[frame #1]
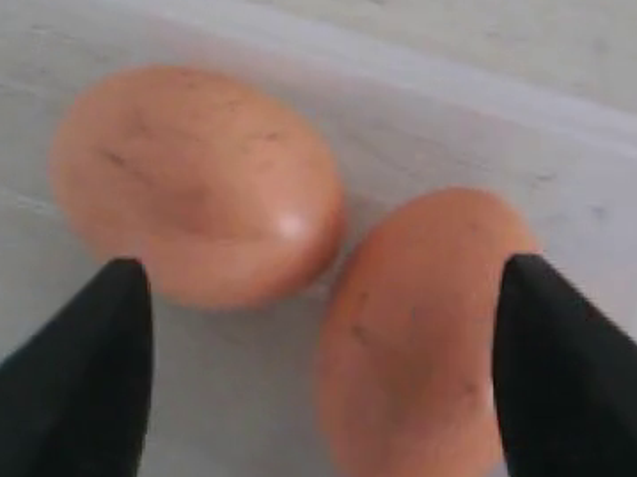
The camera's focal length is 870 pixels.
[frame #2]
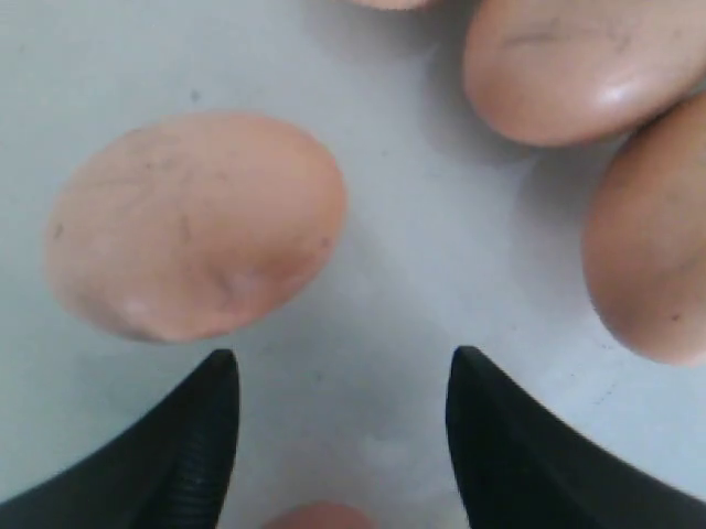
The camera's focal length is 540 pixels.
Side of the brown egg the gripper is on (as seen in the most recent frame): right
